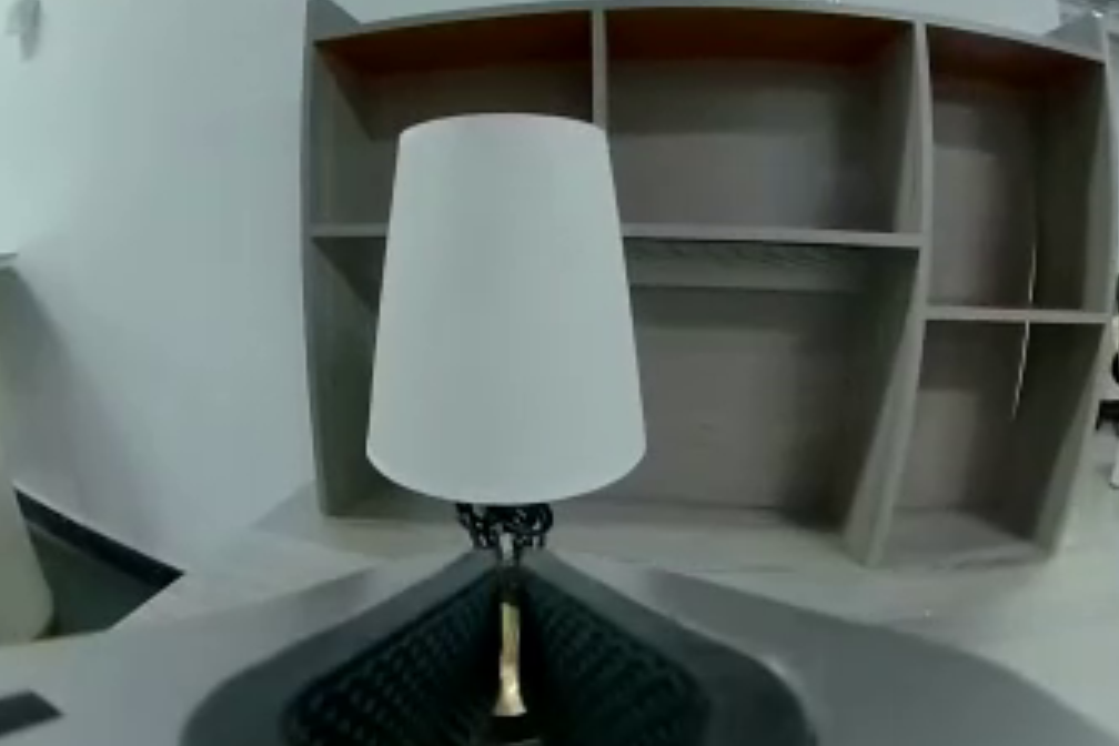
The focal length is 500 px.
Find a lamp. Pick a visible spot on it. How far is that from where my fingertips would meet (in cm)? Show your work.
Where the fingertips would meet: pixel (473, 543), depth ≈ 10.7 cm
Lamp: pixel (507, 308), depth ≈ 21.4 cm
Ahead = object depth - fingertip depth = 21.4 - 10.7 = 10.7 cm
Right of the fingertips ≈ 0.8 cm
Down from the fingertips ≈ -5.3 cm
Distance = √(ahead² + right² + down²) = √(10.7² + 0.8² + (-5.3)²) = 12.0 cm
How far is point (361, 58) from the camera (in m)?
0.546
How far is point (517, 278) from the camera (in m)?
0.214
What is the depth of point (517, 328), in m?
0.214
